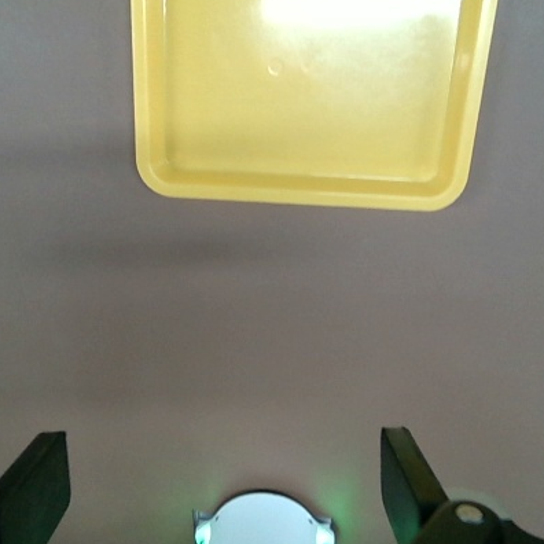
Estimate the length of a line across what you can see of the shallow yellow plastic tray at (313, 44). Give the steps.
True size: about 33.0 cm
Opposite edges: (135, 61), (485, 61)
Size in the image = 485 - 135 = 350 px
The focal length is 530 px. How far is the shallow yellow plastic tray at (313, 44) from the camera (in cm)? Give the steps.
Distance = focal length * true size / size in the image = 530 * 33.0 / 350 = 50.0 cm
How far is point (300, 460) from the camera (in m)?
0.679
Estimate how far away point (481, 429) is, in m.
0.646
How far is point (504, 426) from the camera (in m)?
0.642
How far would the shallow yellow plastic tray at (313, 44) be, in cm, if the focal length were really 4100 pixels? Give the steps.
Distance = focal length * true size / size in the image = 4100 * 33.0 / 350 = 386.6 cm
